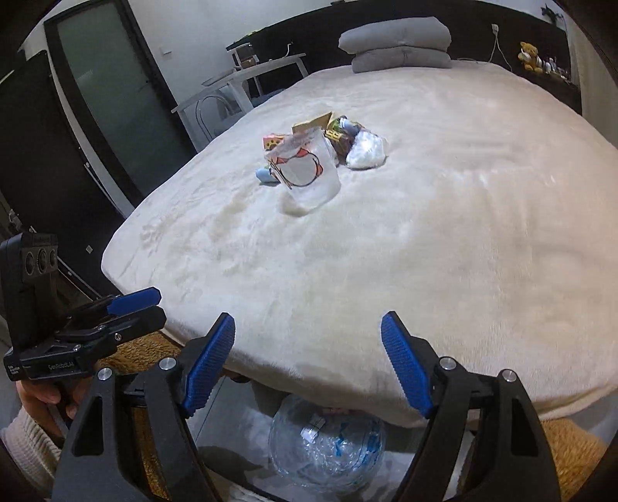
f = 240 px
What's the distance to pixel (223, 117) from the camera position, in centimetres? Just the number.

157

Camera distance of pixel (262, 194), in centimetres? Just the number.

32

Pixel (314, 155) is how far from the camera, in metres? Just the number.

0.22

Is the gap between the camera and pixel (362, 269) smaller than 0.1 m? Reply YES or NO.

NO

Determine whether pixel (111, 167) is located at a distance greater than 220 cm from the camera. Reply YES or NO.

NO

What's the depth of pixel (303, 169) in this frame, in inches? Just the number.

9

